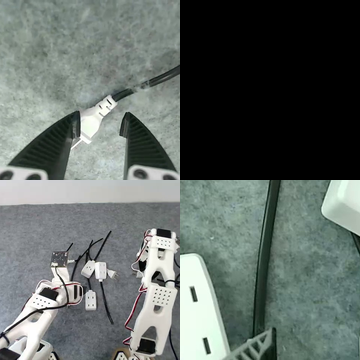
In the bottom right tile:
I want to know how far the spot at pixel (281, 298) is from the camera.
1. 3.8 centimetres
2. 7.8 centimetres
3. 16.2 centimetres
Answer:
3.
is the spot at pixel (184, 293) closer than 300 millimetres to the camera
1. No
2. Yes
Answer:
2.
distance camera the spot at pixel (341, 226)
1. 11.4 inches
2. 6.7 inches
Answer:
2.
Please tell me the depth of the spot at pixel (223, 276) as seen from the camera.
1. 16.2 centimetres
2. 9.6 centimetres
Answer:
1.
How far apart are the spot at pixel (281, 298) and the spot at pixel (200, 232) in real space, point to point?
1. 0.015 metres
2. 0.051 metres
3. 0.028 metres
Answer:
2.
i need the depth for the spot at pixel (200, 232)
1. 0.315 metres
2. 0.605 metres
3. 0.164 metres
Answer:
3.
